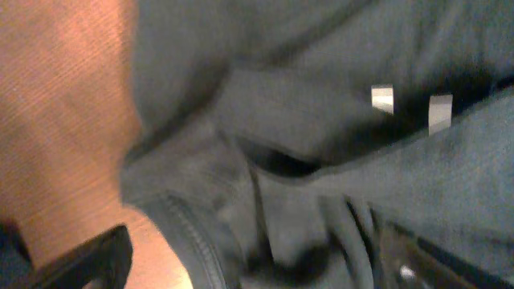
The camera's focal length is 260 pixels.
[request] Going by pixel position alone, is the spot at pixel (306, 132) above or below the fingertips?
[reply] above
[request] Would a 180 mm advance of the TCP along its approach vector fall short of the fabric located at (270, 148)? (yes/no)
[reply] no
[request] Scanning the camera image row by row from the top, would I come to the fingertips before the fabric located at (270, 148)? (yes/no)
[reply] no
